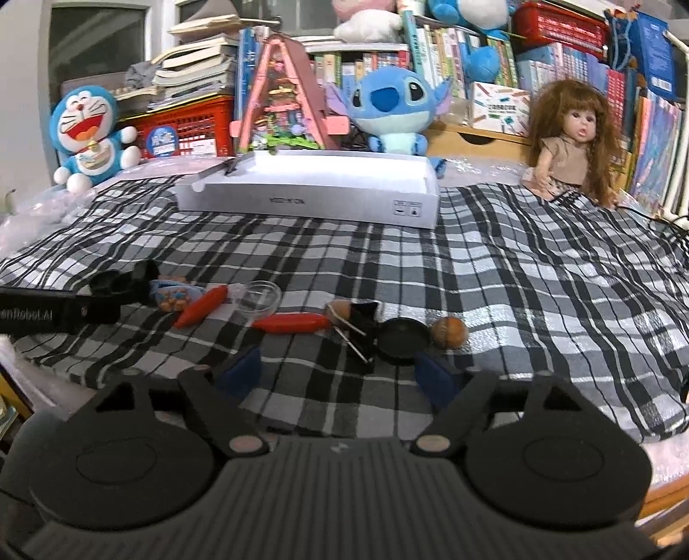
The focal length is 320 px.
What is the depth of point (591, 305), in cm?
19.8
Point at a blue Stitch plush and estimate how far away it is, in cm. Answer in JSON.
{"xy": [394, 107], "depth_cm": 44.6}
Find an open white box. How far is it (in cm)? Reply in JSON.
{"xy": [310, 206], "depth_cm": 31.8}
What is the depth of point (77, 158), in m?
0.50
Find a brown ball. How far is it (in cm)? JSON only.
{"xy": [449, 333], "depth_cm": 17.2}
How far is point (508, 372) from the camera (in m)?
0.15
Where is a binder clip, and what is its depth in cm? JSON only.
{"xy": [359, 321], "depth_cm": 16.8}
